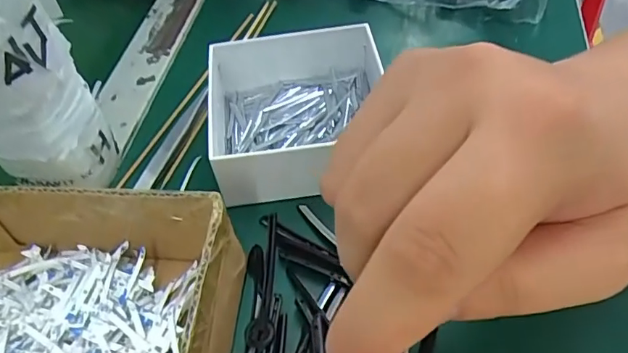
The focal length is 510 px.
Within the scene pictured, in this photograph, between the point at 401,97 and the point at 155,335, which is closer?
the point at 401,97

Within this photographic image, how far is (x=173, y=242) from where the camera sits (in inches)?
10.43

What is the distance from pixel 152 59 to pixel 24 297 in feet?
0.672

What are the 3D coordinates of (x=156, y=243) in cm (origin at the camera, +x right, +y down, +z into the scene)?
(-8.2, 3.5, 26.6)

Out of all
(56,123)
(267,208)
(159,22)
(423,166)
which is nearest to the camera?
(423,166)

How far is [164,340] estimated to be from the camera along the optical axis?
23.6cm

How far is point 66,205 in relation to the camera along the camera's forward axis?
9.76 inches

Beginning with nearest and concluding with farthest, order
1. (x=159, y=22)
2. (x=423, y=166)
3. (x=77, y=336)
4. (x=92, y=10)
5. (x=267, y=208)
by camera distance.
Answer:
(x=423, y=166) → (x=77, y=336) → (x=267, y=208) → (x=159, y=22) → (x=92, y=10)

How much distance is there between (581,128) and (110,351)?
8.37 inches

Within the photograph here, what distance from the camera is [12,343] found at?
0.776 ft

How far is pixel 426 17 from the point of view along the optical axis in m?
0.425

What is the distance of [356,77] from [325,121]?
0.042m

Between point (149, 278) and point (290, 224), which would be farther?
point (290, 224)

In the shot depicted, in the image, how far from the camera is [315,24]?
0.447 m

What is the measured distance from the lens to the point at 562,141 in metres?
0.107

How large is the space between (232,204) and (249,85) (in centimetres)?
9.4

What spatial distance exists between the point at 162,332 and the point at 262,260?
0.062 metres

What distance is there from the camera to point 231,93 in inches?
13.99

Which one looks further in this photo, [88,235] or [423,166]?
[88,235]

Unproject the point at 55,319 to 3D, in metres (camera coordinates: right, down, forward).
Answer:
(-0.118, 0.065, 0.234)

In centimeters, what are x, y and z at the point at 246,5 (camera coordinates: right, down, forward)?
(-5.9, -15.1, 45.3)

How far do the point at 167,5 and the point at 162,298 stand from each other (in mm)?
270

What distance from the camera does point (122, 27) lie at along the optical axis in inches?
19.78
